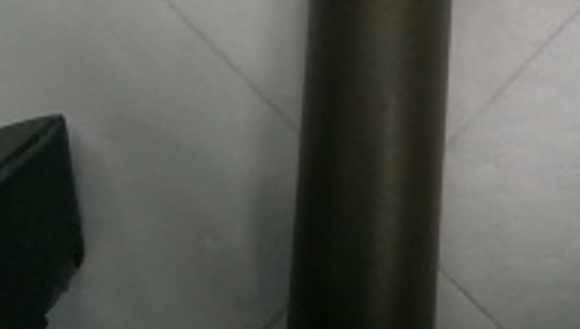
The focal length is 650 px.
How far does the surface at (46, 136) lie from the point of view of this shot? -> around 8.1 centimeters
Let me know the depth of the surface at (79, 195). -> around 10.0 centimeters
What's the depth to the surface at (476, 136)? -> around 9.4 centimeters
